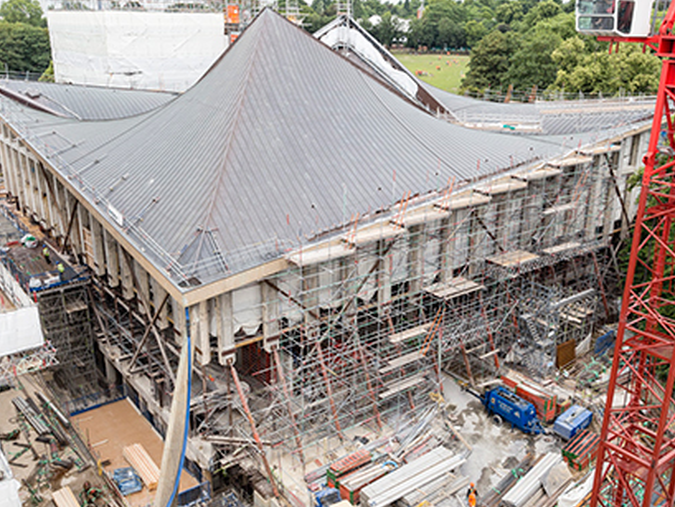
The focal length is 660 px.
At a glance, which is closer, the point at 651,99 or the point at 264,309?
the point at 264,309

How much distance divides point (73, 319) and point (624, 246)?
23.0 metres

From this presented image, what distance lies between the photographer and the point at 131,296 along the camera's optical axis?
2161 centimetres

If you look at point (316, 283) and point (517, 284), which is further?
point (517, 284)

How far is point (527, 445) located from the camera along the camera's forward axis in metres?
20.6

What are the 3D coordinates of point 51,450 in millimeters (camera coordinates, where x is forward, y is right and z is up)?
(21041, -8915, -6140)

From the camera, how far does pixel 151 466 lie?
2030 cm

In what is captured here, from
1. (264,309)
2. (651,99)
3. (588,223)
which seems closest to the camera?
(264,309)

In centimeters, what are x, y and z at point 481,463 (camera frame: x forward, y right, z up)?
(1989, 433, -630)

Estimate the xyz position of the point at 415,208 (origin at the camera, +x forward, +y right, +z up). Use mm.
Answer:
(20300, 2385, 1366)

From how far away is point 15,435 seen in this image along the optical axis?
21910mm

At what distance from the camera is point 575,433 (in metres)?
20.5

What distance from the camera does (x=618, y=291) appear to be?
28983 millimetres

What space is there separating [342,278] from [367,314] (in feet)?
6.00

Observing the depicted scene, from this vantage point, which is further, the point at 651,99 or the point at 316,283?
the point at 651,99

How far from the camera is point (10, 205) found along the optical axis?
36.3 metres

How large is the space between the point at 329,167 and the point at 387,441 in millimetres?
8961

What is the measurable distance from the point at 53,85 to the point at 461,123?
23.3 meters

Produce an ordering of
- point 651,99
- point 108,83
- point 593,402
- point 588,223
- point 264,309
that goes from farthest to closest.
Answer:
1. point 108,83
2. point 651,99
3. point 588,223
4. point 593,402
5. point 264,309

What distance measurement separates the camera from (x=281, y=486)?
17921mm

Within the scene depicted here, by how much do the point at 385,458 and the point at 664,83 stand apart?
40.0 feet

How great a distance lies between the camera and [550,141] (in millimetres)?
27914

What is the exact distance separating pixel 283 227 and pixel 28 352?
7693 millimetres
